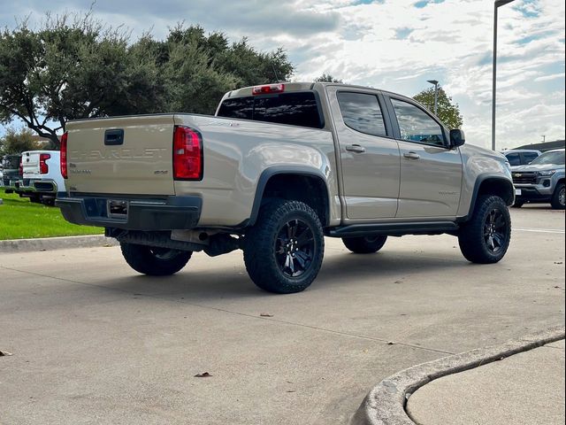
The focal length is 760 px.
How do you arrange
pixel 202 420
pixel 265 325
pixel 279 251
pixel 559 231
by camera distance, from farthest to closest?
pixel 559 231 > pixel 279 251 > pixel 265 325 > pixel 202 420

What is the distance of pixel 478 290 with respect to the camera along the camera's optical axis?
7594 mm

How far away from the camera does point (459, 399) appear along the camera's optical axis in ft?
12.7

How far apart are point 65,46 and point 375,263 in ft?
89.8

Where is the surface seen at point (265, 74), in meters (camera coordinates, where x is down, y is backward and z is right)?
(-8.58, -47.62, -1.08)

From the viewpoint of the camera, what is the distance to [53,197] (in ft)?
72.1

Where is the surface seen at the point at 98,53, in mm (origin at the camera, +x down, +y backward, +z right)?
(-6899, -33188, -8013)

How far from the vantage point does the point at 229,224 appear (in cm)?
688

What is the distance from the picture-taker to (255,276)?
7219mm

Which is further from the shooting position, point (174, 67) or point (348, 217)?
point (174, 67)

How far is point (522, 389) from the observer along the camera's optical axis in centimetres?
402

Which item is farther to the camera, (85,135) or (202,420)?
(85,135)

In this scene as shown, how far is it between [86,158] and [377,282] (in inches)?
131

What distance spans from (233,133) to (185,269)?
3.02 meters

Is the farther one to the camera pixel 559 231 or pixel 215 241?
pixel 559 231

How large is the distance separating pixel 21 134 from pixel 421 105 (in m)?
69.6

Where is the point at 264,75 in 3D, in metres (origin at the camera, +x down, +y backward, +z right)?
(-8.47, -47.34, -1.12)

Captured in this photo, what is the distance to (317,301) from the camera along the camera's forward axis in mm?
7051

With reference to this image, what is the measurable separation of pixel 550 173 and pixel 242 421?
19.7 m

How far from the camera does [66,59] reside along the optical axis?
1288 inches

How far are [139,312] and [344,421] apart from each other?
3.08 metres

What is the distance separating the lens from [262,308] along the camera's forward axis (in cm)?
669

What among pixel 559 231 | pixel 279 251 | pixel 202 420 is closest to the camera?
pixel 202 420
